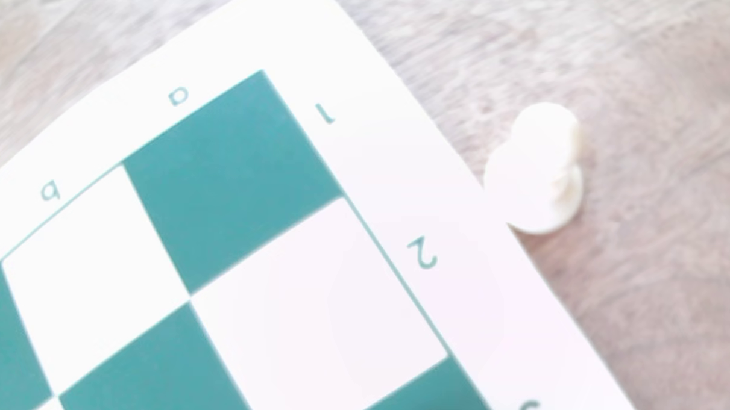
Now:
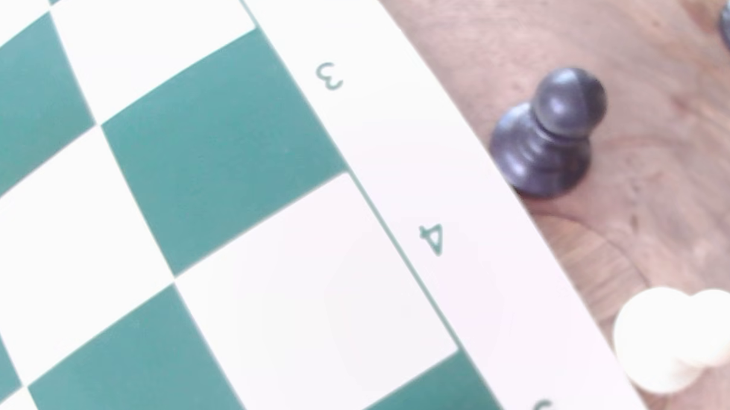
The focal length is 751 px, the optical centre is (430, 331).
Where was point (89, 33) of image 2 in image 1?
[248, 338]
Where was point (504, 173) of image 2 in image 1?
out of view
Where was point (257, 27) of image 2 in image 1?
[450, 353]
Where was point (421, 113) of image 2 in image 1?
out of view
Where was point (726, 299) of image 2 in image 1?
out of view
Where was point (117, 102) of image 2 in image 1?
out of view
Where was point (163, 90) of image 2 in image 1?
out of view
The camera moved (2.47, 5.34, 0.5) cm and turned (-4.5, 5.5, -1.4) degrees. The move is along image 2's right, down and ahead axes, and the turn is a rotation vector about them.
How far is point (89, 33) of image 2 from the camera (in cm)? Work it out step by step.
Match in image 1: (248, 338)
Lens distortion: too large to triangulate
Estimated depth ≈ 13.1 cm
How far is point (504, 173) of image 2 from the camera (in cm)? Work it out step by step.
Match in image 1: out of view, so can't triangulate
Estimated depth ≈ 13.2 cm
